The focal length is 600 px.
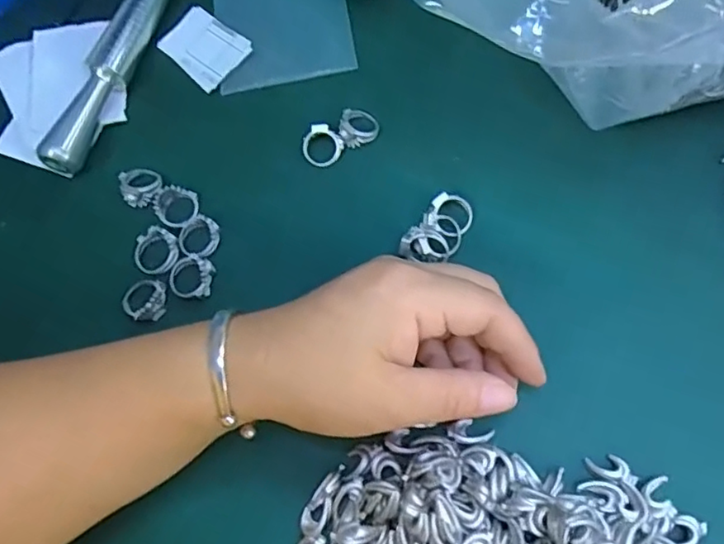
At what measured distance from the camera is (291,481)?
263 millimetres

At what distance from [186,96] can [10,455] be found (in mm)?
207

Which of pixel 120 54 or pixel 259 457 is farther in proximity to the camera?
pixel 120 54

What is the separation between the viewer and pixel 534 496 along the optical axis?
24.0 cm

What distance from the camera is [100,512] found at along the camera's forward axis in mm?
257

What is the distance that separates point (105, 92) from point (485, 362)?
0.256 meters

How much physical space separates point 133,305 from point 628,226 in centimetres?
25.9

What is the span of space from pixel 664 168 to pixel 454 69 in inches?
4.87

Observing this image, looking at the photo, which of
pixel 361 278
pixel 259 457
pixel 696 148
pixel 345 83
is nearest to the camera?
pixel 361 278

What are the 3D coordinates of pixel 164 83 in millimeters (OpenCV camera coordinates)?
(-114, -109, 353)

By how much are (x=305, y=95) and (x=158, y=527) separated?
0.230 metres

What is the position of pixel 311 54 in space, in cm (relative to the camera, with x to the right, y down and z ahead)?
(-2.9, -12.5, 34.6)

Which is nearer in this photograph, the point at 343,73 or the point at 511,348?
the point at 511,348

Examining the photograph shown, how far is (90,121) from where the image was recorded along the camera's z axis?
33.9 cm

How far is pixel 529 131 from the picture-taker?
1.023 feet

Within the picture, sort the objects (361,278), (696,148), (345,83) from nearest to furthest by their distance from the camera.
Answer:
(361,278) → (696,148) → (345,83)

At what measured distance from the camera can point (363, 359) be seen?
223mm

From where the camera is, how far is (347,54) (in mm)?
345

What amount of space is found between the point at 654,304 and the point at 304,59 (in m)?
0.234

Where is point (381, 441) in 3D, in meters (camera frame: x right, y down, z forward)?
(0.009, 0.076, 0.266)

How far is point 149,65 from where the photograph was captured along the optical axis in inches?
14.07

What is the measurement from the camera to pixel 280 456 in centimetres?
26.4

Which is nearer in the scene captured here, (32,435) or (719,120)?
(32,435)
